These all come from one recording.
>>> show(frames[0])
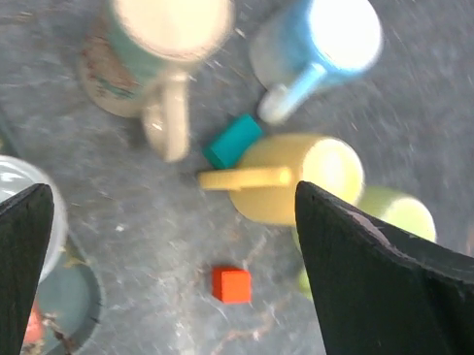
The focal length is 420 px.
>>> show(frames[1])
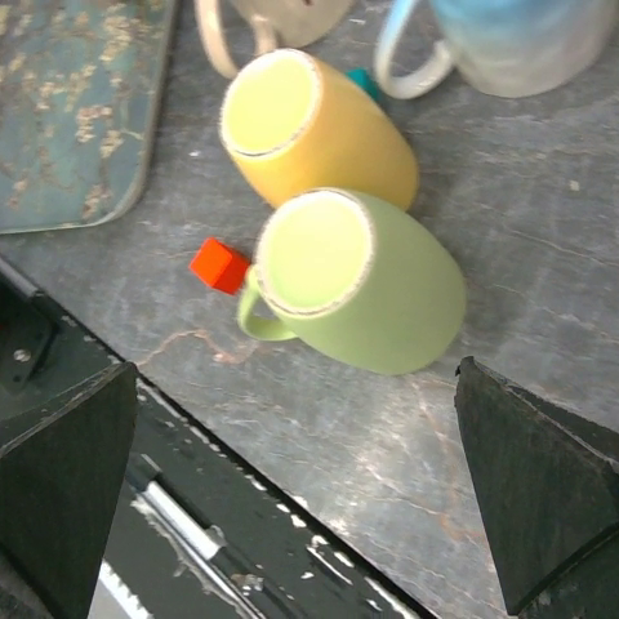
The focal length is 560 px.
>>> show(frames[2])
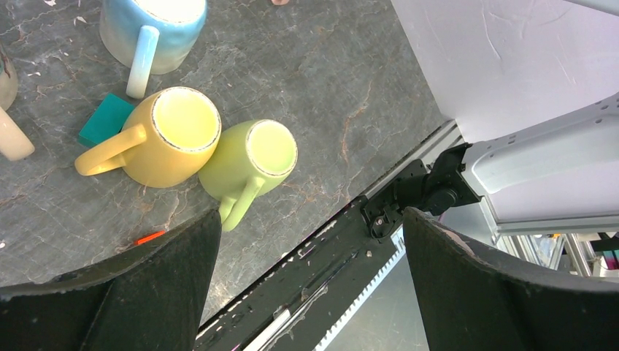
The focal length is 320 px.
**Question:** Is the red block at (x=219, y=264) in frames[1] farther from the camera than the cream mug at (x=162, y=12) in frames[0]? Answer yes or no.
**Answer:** yes

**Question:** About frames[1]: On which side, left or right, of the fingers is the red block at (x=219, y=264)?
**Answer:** left

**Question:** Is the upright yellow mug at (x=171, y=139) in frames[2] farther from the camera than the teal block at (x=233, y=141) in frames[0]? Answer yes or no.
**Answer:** no

